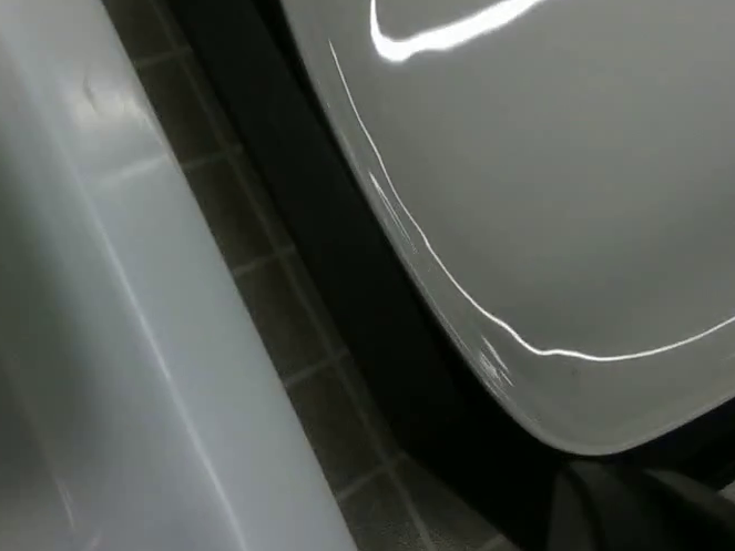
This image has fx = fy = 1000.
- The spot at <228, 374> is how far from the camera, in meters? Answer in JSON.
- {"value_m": 0.173}
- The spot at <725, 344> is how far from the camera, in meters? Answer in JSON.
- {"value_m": 0.364}
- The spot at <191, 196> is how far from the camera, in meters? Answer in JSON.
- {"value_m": 0.176}
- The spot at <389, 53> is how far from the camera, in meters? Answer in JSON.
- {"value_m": 0.346}
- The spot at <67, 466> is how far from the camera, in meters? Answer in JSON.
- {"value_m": 0.283}
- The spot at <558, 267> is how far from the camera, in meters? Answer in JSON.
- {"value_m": 0.352}
